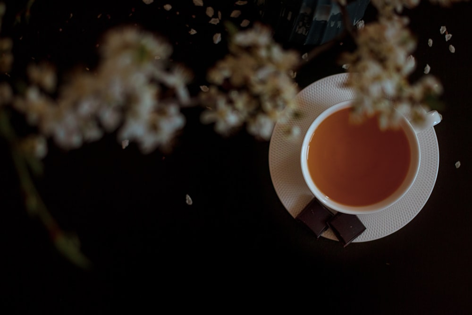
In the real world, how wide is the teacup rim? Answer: 3.9 inches
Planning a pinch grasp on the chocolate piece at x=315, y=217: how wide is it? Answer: 1.1 inches
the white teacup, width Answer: 3.8 inches
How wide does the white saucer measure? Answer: 5.7 inches
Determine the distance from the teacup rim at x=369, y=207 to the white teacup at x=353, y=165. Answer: 1.5 inches
